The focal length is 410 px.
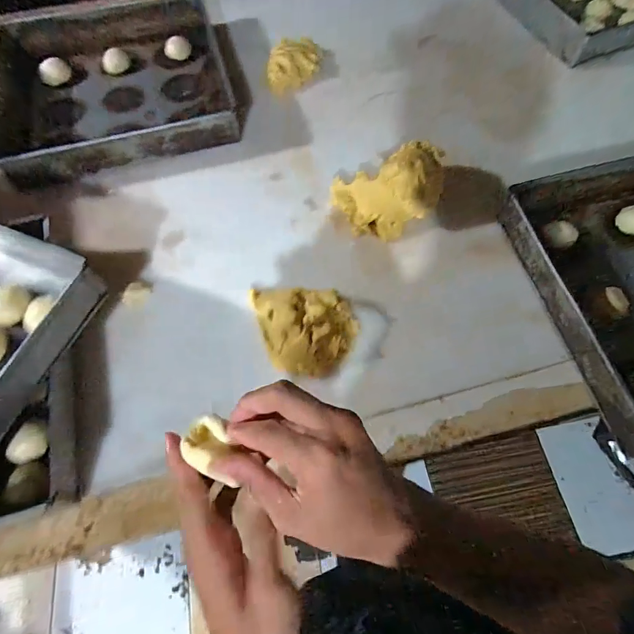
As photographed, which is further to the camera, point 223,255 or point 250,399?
point 223,255

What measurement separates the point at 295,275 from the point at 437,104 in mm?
573

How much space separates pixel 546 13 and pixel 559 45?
0.248 ft

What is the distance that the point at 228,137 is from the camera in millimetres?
733

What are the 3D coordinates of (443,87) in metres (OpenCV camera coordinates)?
(0.285, -0.517, 0.919)

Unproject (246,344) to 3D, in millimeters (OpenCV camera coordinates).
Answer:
(-115, 45, 668)

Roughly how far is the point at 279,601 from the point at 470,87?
983 mm

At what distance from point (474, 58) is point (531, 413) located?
75.3 cm

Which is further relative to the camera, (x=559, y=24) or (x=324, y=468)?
(x=559, y=24)

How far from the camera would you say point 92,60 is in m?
0.875

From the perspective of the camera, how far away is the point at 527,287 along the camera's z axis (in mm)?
626

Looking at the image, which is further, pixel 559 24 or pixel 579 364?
pixel 559 24

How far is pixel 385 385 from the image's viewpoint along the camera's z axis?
0.701 metres

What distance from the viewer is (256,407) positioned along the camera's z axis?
0.874ft

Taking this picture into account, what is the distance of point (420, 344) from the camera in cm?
69.6

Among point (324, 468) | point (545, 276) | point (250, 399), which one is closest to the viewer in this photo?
point (324, 468)

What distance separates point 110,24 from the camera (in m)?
0.896

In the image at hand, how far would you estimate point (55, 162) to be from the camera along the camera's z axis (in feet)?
2.355

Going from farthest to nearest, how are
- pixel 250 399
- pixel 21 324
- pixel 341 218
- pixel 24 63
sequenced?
1. pixel 24 63
2. pixel 341 218
3. pixel 21 324
4. pixel 250 399

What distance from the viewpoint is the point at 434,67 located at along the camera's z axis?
928 mm

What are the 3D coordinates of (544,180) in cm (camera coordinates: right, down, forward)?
(35.4, -21.2, 63.3)

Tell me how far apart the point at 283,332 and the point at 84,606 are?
4.207ft

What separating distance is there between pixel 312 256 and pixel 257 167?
198 millimetres
